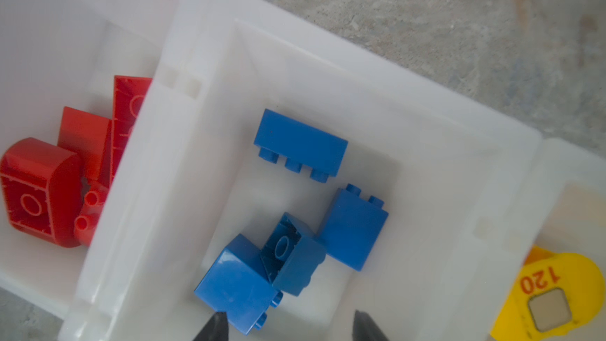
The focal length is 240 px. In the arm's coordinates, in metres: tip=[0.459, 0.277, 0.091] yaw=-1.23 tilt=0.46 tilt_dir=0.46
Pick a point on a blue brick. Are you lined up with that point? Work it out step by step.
Blue brick: at (239, 294)
Going straight down, the gripper lands at: (291, 288)
Gap right in the picture: about -0.029 m
Gap up in the picture: about -0.005 m
Picture right, in the arm's axes = (cos(yaw), sin(yaw)) = (cos(-1.23), sin(-1.23)) = (0.334, -0.942)
Picture up, in the arm's axes = (-sin(yaw), cos(yaw)) = (0.942, 0.334)
Move = gap right * picture right + gap up * picture up = -0.029 * (0.334, -0.942) + (-0.005) * (0.942, 0.334) = (-0.014, 0.026) m
Target = tip + move = (0.459, 0.277) + (-0.014, 0.026) = (0.445, 0.303) m
Distance to move = sqrt((-0.014)^2 + 0.026^2) = 0.030 m
Lined up (within 0.02 m)? 0.030 >= 0.02, so no
